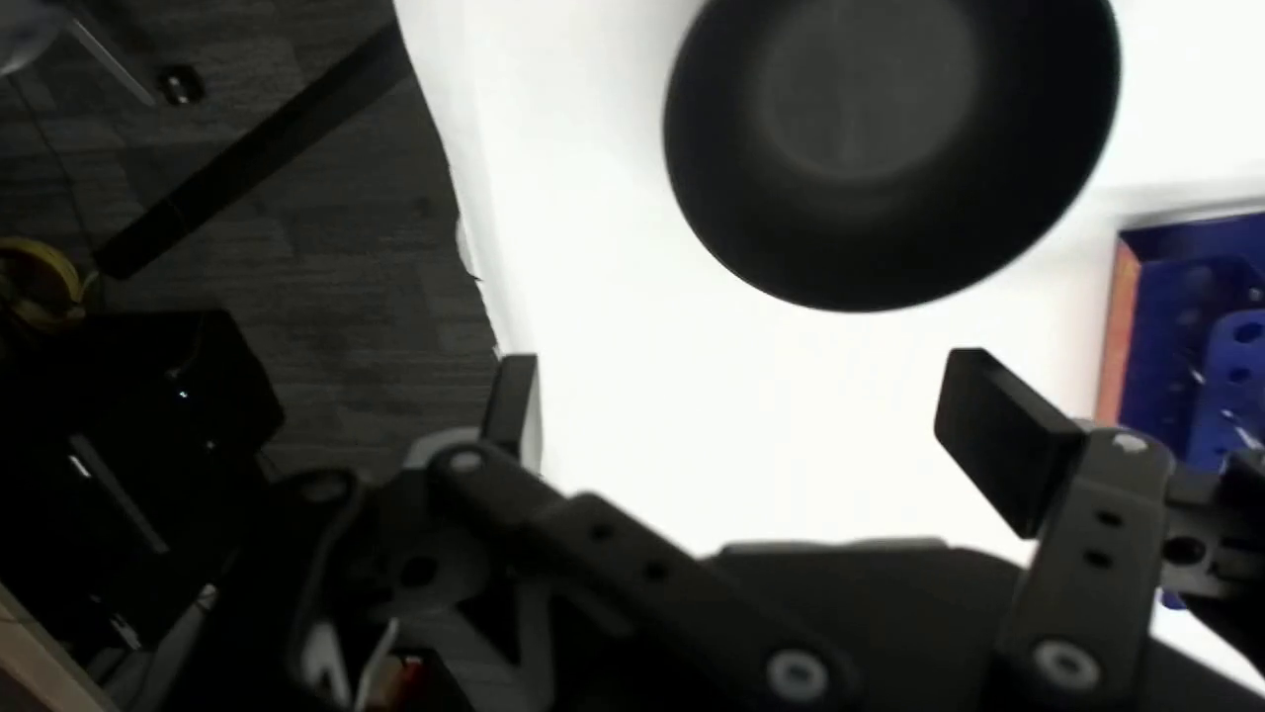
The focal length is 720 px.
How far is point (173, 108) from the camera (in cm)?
134.5
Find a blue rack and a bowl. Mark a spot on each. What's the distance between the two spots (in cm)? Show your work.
Blue rack: at (1170, 336), depth ≈ 33.2 cm
Bowl: at (870, 236), depth ≈ 34.7 cm
Difference in the image plane ≈ 14.1 cm
Depth difference = 34.7 - 33.2 = 1.5 cm
Straight-line distance = √(difference in the image plane² + depth difference²) = √(14.1² + 1.5²) = 14.2 cm
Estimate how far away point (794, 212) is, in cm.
35.1
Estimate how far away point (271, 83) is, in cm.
127.5
